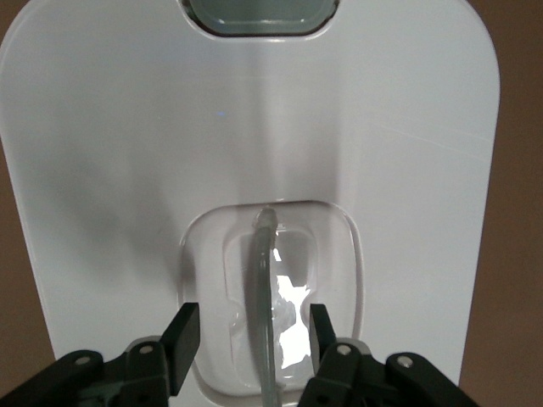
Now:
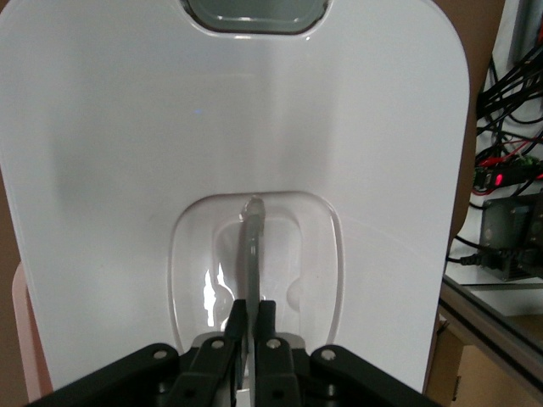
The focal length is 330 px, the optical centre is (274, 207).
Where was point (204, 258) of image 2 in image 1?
moved
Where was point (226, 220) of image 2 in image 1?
moved
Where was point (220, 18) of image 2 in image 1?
moved
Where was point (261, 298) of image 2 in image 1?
moved
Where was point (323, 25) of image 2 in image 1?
moved
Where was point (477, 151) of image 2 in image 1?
out of view
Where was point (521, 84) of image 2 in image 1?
out of view
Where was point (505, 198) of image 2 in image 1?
out of view
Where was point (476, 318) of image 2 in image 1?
out of view
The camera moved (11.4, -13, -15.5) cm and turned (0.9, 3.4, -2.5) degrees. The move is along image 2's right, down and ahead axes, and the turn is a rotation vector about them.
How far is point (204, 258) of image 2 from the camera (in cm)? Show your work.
Match in image 1: it moved, so can't triangulate
Depth by eye ≈ 16.9 cm
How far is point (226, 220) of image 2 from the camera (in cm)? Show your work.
Match in image 1: it moved, so can't triangulate
Depth by eye ≈ 16.5 cm
